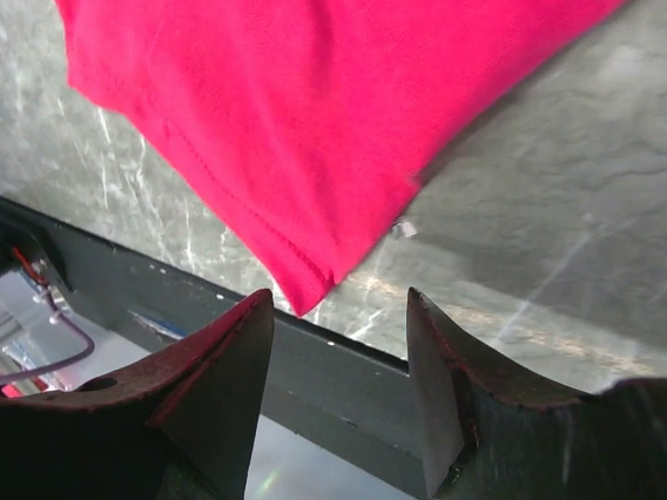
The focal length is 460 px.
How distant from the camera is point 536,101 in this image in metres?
0.108

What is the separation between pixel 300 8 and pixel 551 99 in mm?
69

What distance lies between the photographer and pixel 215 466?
0.090 m

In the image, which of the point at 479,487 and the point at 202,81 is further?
the point at 202,81

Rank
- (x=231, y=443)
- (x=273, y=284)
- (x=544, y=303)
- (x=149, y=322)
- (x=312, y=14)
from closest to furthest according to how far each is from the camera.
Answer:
(x=231, y=443)
(x=312, y=14)
(x=544, y=303)
(x=273, y=284)
(x=149, y=322)

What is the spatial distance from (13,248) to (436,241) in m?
0.430

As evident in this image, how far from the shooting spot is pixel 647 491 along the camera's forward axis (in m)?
0.031

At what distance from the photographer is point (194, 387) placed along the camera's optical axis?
7.9cm

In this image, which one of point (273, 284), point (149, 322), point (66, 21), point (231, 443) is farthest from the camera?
point (149, 322)

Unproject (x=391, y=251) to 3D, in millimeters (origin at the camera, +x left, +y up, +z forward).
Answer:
(-21, -1, 168)

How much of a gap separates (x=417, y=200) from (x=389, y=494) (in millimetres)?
230

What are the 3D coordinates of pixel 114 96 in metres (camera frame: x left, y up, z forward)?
(0.093, 0.065, 0.198)

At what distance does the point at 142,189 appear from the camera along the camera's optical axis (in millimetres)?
251

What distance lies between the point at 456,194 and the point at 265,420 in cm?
26.6

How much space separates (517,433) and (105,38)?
195 millimetres

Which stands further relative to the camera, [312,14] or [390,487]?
[390,487]

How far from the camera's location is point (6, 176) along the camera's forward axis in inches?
14.60

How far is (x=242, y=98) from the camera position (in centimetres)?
15.6

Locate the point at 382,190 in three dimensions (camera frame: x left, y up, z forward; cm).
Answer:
(-1.6, 1.9, 14.7)

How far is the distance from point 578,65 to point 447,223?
60 millimetres

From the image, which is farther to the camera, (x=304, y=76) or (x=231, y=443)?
(x=304, y=76)

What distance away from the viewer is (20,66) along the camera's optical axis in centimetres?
24.9

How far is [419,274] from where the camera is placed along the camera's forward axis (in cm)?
16.7
